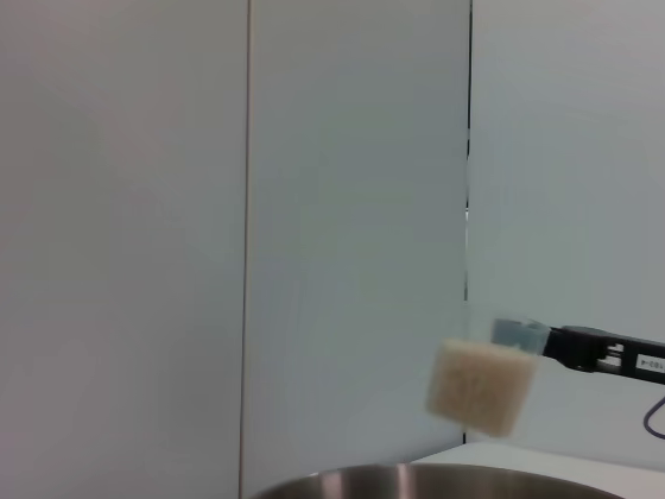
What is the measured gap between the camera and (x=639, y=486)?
0.73 metres

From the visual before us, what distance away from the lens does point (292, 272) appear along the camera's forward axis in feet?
2.27

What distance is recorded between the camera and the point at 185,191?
0.59 metres

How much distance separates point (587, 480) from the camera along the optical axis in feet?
2.47

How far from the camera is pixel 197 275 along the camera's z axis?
60.1cm

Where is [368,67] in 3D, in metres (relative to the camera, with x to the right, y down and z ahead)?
(0.039, -0.199, 0.796)

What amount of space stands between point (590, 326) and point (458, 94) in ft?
1.10

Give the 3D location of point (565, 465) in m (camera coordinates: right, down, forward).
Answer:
(0.261, 0.241, 0.811)

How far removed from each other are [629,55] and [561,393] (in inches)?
15.62

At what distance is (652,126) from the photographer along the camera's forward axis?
2.656 feet

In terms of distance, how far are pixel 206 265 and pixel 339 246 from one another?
0.18 m

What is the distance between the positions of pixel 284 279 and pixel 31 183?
0.26 meters

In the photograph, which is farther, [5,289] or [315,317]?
[315,317]

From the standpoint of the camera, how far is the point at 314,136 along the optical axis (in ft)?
2.37

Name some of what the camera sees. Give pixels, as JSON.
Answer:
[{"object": "cup", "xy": [480, 386]}]

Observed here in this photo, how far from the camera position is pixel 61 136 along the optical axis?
50.9 cm

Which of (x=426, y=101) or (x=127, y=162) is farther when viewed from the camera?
(x=426, y=101)

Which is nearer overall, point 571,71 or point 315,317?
point 315,317
